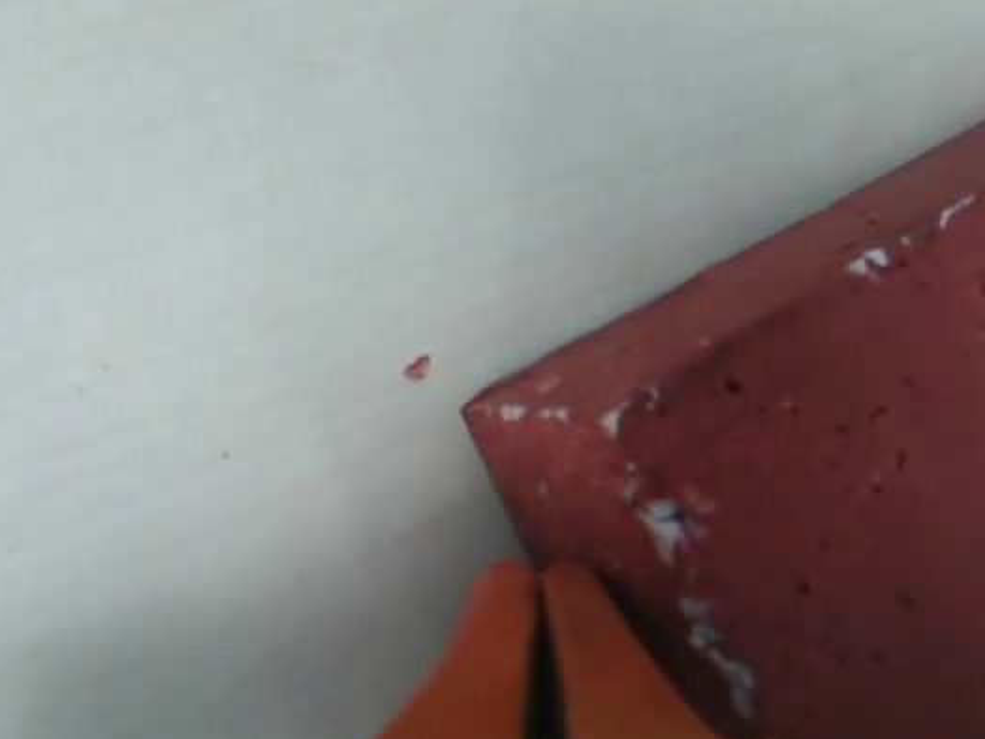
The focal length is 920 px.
**Question:** What planar move lines the claw up with the brick at (835, 508), no forward motion?
**Answer:** right by 0.033 m, up by 0.023 m

